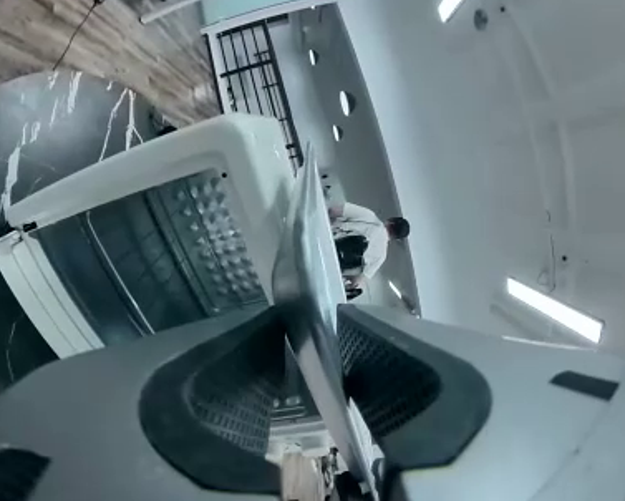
Checking the spot at (226, 239) against the spot at (350, 395), the one with less depth is the spot at (350, 395).
Checking the spot at (319, 125) against the spot at (146, 317), the one with less depth is the spot at (146, 317).
Checking the spot at (484, 299) against the spot at (320, 30), the one with less depth is the spot at (320, 30).
The estimated distance from the spot at (320, 30) to the spot at (146, 317) is 4.5 m.
Seen from the camera, the spot at (428, 188) lies at a depth of 3.3 m.
The segment joining the spot at (428, 188) and the spot at (484, 299) has a length of 2.2 m.
